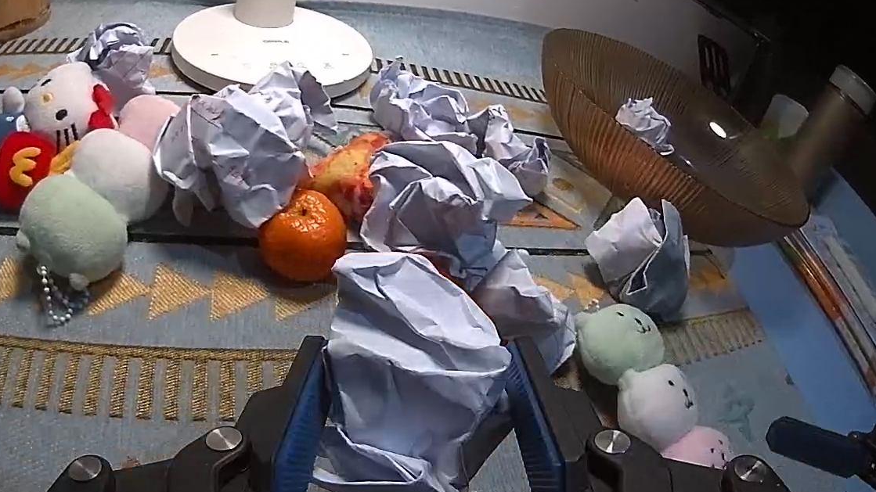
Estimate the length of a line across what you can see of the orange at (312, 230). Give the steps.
Real span ≈ 3.7 cm
Edge pixels: (275, 270), (336, 207)
Apparent span = √((336 - 275)² + (270 - 207)²) = 88 px
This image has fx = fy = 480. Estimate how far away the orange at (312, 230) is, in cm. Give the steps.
Depth = focal length · real span / apparent span = 480 · 3.7 / 88 = 20.2 cm
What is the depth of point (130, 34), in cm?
22.7
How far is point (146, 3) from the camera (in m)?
0.36
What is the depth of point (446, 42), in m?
0.46
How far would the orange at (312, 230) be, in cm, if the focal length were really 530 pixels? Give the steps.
Depth = focal length · real span / apparent span = 530 · 3.7 / 88 = 22.3 cm
